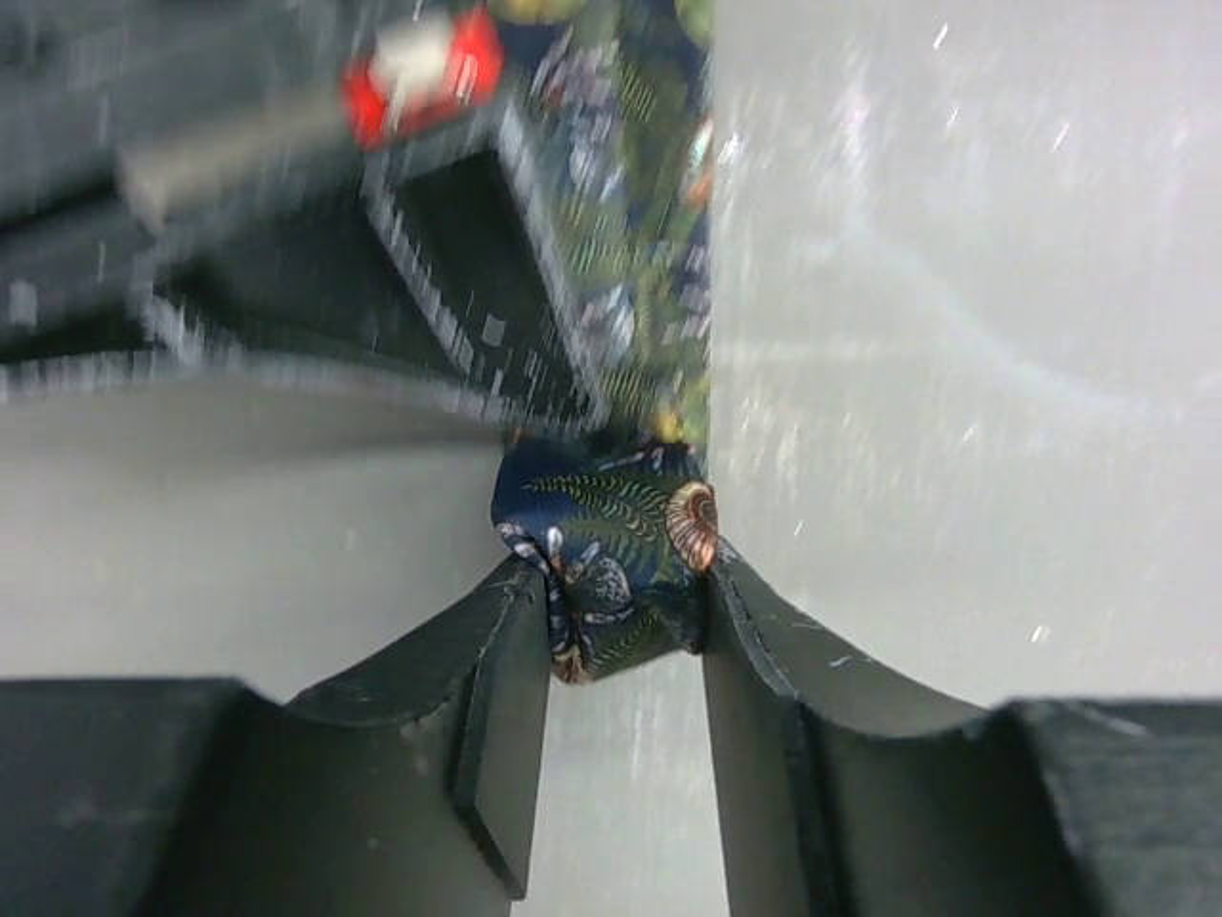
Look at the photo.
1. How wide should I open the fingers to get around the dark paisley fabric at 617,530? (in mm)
About 32 millimetres.
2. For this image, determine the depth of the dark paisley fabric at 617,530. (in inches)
About 5.0 inches.
